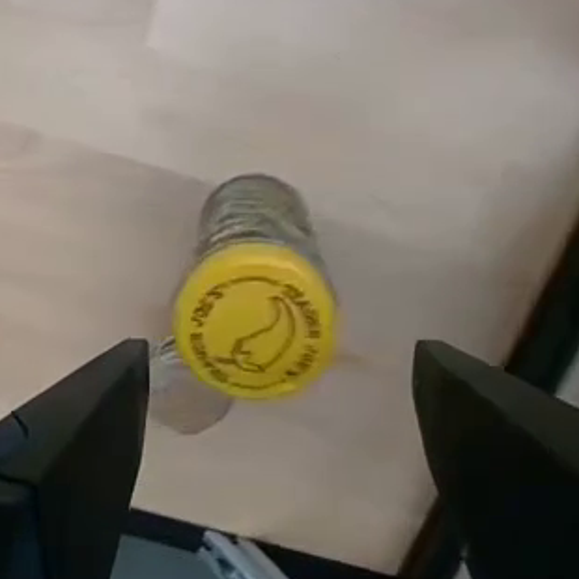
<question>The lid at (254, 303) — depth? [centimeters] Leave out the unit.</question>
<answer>17.2</answer>
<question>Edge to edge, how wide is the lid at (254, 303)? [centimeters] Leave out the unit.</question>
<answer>4.6</answer>
